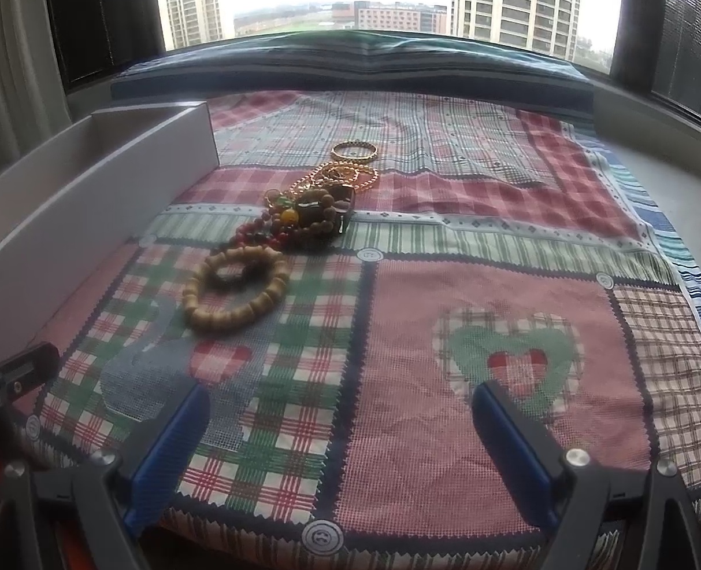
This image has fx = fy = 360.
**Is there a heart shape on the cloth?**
Yes, there is.

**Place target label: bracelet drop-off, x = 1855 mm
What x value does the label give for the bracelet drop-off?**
1855 mm

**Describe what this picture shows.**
A robot gripper faces a patchwork-patterned cloth by a window, with beaded bracelets and gold-coloured bangles lying on it beside a white box.

**Which object lies further away from the lens, the point at 461,287 or the spot at pixel 201,32?**
the spot at pixel 201,32

**distance camera the spot at pixel 145,342**
0.247 meters

**Which is closer: the spot at pixel 564,145, the spot at pixel 306,253?**
the spot at pixel 306,253

